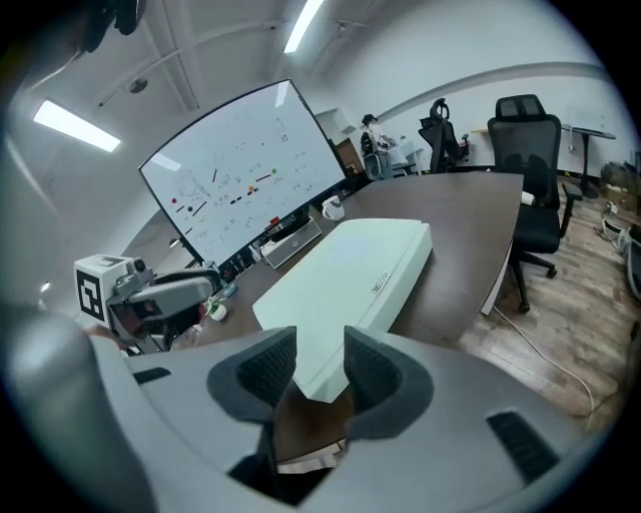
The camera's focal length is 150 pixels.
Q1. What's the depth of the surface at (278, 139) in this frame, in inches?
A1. 33.0 inches

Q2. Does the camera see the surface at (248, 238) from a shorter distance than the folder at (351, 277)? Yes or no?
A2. no

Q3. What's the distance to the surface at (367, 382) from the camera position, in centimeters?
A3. 7.4 centimeters

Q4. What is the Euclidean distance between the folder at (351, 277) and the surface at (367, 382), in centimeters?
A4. 16.5 centimeters

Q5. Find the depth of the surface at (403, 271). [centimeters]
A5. 19.6 centimeters

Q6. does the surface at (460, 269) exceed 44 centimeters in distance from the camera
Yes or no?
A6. no

